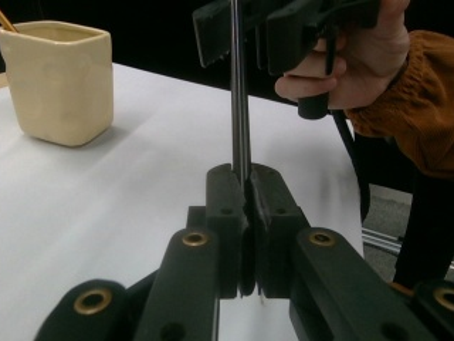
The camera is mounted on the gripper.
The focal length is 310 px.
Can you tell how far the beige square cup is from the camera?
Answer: 27.1 centimeters.
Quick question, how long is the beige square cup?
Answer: 13.6 centimeters.
